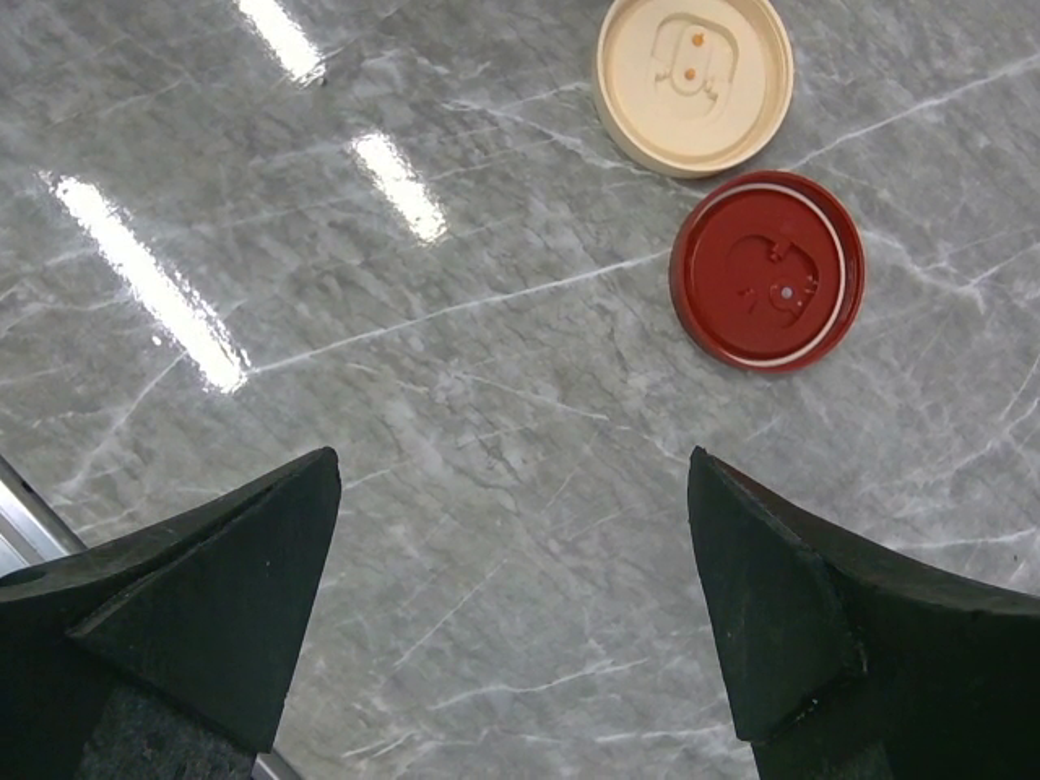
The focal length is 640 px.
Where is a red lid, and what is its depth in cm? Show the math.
Location: (767, 275)
Edge pixels: (767, 171), (767, 371)
Apparent size = 371 − 171 = 200 px
Real size ≈ 11.7 cm
Depth = focal length × real size / apparent size = 640 × 11.7 / 200 = 37.4 cm
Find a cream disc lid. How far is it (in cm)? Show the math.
Location: (694, 73)
Edge pixels: (595, 88), (792, 88)
Apparent size = 792 − 595 = 197 px
Real size ≈ 11.7 cm
Depth = focal length × real size / apparent size = 640 × 11.7 / 197 = 38.0 cm
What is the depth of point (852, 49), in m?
0.393
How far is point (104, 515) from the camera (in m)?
0.340
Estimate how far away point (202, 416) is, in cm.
34.5
